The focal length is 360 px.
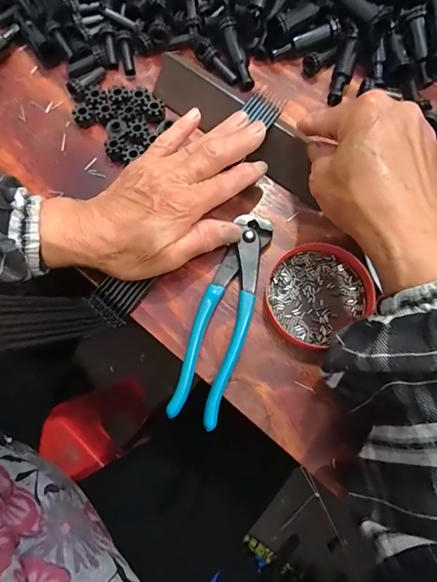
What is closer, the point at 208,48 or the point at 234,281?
the point at 234,281

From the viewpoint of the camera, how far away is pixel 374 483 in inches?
8.16

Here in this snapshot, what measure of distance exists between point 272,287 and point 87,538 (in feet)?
0.70

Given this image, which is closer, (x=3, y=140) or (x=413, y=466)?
(x=413, y=466)

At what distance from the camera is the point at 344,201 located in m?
0.21

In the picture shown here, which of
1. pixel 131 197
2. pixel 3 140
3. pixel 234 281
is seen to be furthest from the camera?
pixel 3 140

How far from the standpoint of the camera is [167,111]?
33.3 centimetres

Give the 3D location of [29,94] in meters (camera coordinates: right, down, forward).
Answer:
(-0.181, -0.188, 0.349)

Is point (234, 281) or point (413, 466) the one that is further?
point (234, 281)

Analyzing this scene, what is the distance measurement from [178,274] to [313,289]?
0.11 m

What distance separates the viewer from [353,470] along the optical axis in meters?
0.23

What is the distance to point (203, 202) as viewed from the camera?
0.26m

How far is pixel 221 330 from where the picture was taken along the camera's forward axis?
0.922 feet

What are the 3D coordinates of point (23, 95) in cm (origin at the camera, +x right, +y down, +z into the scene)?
(-18.7, -18.7, 34.9)

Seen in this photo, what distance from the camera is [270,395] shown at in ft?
0.89

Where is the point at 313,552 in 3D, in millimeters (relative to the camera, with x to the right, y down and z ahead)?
(235, 645, 897)

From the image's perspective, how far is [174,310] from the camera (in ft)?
0.95

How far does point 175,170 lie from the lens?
0.27 meters

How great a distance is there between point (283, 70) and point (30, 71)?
0.812 feet

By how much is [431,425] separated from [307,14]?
1.186 ft

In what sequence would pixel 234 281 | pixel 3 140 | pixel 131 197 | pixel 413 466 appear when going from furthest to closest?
pixel 3 140
pixel 234 281
pixel 131 197
pixel 413 466

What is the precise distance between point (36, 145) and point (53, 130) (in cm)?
2.2

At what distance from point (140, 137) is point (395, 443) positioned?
0.978ft
